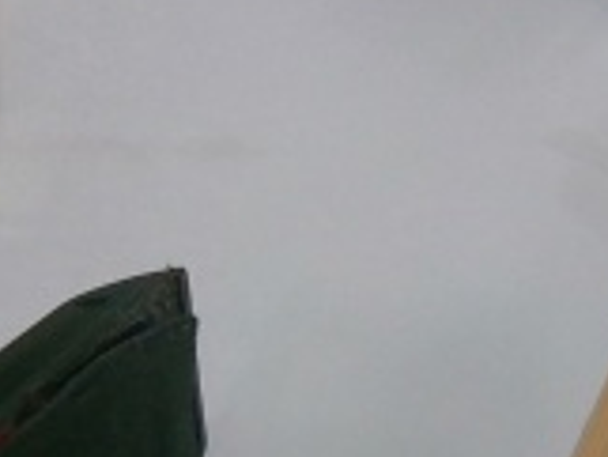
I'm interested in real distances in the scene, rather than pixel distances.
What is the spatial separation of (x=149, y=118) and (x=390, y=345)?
110 mm

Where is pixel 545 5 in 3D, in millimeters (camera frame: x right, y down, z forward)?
(97, -90, 323)

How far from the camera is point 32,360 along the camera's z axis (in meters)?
0.076

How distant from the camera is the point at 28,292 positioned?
205 millimetres

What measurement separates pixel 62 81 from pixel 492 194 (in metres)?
0.135

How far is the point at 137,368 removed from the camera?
0.081m

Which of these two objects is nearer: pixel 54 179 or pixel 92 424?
pixel 92 424

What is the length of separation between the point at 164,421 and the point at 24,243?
0.144 meters

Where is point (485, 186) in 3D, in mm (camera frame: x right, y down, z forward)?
(52, -12, 235)

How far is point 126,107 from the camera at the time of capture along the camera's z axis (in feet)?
0.861

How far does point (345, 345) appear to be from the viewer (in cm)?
19.1

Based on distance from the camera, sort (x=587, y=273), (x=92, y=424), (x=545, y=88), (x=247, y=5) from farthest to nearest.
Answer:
(x=247, y=5), (x=545, y=88), (x=587, y=273), (x=92, y=424)

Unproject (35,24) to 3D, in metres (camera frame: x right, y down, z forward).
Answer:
(-0.085, -0.066, 0.300)

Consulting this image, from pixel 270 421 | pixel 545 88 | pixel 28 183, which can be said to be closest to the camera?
pixel 270 421

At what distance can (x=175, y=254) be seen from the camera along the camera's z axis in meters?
0.214

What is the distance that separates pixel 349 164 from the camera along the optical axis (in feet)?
0.795

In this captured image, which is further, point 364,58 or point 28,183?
point 364,58

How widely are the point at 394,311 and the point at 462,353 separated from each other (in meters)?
0.020

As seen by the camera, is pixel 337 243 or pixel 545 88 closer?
pixel 337 243

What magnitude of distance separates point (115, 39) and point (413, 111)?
101 mm

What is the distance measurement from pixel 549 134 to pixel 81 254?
0.142 m

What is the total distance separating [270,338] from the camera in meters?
0.193

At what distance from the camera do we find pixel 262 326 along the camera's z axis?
0.643 ft
